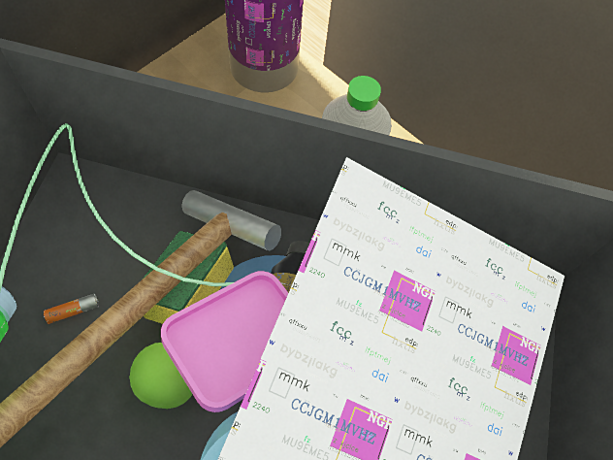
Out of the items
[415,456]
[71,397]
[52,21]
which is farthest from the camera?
[52,21]

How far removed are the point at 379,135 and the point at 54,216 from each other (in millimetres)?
367

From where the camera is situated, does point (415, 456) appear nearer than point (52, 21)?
Yes

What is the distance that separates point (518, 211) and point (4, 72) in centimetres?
49.0

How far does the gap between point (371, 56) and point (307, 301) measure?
2.331 ft

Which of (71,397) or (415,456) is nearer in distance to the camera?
(415,456)

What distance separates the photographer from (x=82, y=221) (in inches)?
24.88

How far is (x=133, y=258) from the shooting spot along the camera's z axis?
61.7cm

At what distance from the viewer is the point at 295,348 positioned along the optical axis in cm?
40.2

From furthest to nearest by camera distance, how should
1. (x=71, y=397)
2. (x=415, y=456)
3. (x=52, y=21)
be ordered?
(x=52, y=21) → (x=71, y=397) → (x=415, y=456)

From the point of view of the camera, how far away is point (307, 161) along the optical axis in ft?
1.817

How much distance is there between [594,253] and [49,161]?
0.584m

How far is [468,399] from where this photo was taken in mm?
434

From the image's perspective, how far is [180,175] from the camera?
0.642 metres

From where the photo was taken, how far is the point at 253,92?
729mm

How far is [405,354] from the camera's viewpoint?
1.397 feet

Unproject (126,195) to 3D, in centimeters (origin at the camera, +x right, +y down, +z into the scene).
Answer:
(-20.1, -3.8, 65.0)

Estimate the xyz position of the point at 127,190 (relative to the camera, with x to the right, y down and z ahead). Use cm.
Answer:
(-20.0, -4.4, 65.2)

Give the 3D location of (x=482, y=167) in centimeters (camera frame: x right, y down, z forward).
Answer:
(15.0, -5.3, 49.6)

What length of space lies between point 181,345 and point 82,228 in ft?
0.798

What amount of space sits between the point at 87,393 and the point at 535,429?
1.419 feet

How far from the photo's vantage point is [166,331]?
0.455 metres
